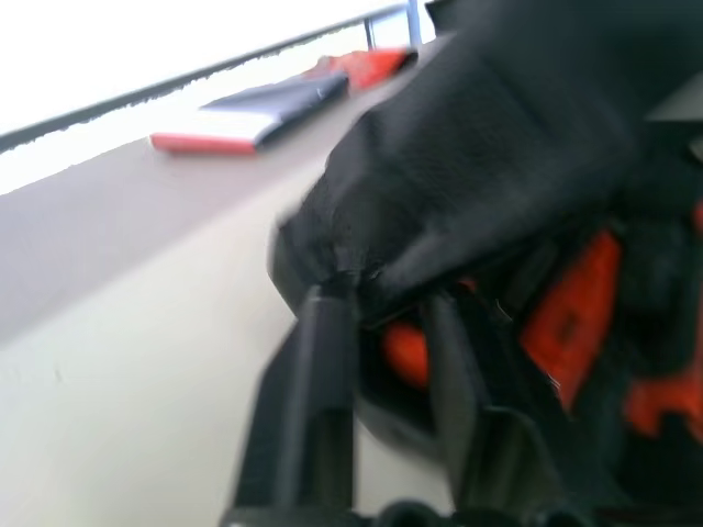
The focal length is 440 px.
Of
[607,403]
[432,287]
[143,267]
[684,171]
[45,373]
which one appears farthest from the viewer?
[143,267]

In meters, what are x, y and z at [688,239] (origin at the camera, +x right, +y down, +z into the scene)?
(0.109, -0.009, 0.138)

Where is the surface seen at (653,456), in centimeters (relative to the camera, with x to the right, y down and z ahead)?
(7.6, 4.8, 10.8)

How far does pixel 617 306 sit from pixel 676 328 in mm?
16

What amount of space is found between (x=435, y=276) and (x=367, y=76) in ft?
1.839

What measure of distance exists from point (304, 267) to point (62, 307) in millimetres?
173

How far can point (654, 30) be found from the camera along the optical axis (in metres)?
0.092

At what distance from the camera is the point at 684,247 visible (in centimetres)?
13.7

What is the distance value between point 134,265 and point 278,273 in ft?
0.501

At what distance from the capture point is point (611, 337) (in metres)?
0.130

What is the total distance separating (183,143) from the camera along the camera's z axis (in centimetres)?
43.2

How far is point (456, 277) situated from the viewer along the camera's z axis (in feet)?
0.276

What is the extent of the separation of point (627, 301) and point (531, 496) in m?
0.093

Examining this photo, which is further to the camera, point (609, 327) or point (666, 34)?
point (609, 327)

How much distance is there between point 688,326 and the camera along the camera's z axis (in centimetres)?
12.3

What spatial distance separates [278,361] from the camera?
0.239 feet

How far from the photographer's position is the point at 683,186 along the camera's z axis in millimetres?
146

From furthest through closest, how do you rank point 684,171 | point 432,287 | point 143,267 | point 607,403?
point 143,267
point 684,171
point 607,403
point 432,287

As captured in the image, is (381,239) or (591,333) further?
(591,333)

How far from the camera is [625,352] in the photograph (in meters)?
0.127

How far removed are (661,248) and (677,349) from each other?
0.113 ft

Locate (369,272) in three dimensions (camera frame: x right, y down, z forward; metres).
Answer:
(0.004, 0.002, 0.097)

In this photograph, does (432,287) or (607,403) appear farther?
(607,403)
